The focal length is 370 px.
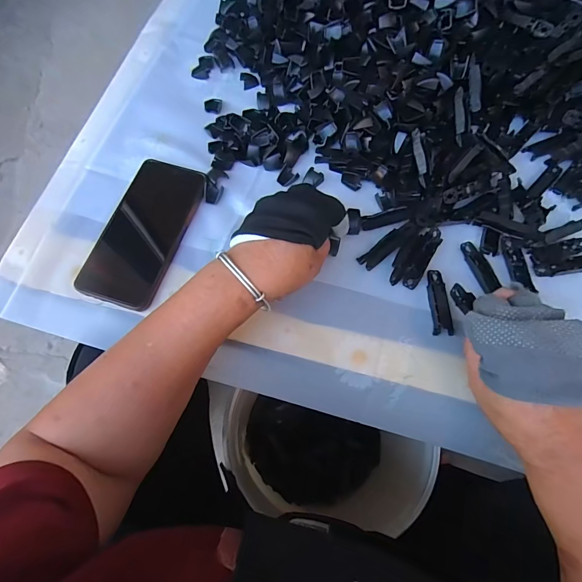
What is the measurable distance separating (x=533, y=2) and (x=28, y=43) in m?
1.327

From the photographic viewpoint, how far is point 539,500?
268mm

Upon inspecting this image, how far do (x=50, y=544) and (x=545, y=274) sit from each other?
448 millimetres

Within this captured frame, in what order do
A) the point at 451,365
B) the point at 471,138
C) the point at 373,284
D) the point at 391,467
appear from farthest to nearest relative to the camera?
the point at 391,467, the point at 471,138, the point at 373,284, the point at 451,365

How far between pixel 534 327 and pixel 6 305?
18.35 inches

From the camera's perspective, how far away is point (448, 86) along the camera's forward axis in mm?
411

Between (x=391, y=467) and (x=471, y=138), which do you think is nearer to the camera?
(x=471, y=138)

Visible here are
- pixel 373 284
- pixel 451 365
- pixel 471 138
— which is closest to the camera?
pixel 451 365

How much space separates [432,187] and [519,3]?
25.0cm

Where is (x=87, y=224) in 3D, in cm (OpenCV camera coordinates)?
(-21.3, -6.9, 38.7)

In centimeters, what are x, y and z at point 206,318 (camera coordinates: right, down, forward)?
(-6.6, 2.1, 28.6)

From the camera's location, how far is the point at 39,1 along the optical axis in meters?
1.161

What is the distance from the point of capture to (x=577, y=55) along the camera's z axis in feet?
1.371

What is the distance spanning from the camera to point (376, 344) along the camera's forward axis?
348 mm

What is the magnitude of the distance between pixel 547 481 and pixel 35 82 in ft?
4.616

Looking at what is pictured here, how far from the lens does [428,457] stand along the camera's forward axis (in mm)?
507

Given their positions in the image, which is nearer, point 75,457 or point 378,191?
point 75,457

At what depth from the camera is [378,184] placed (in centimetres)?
41.3

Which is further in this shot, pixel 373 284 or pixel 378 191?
pixel 378 191

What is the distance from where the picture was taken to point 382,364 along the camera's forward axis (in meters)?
0.342

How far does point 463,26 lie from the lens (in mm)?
422

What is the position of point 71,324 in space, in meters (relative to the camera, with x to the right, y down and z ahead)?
(-0.213, 0.033, 0.358)
